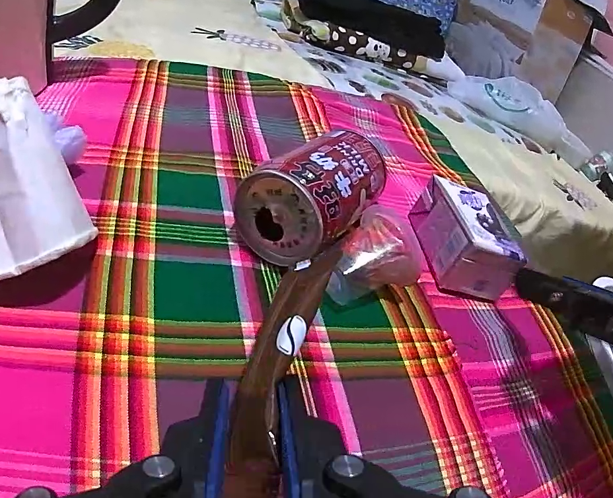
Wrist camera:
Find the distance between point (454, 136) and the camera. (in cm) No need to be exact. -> It's roughly 74 cm from the lens.
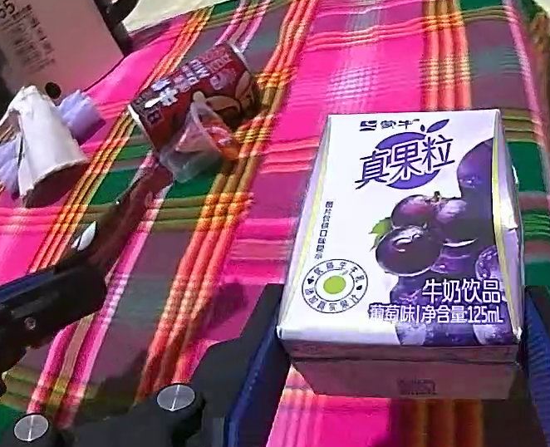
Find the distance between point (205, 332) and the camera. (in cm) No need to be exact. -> It's roughly 24 cm from the lens.
